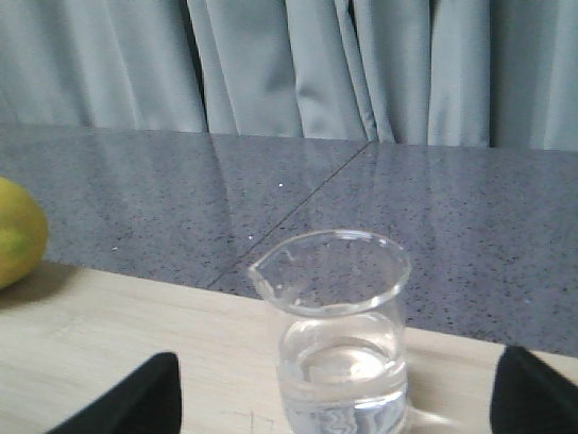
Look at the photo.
Is the gripper located left or right of the wooden board located at (x=77, y=327) in the camera view?
Answer:
right
keeping the gripper still, which horizontal direction in the frame should the lemon located at (x=22, y=217) go to line up with it?
Answer:
right
To land on the wooden board located at (x=77, y=327), should the lemon located at (x=22, y=217) move up or down on screen?
Answer:
down
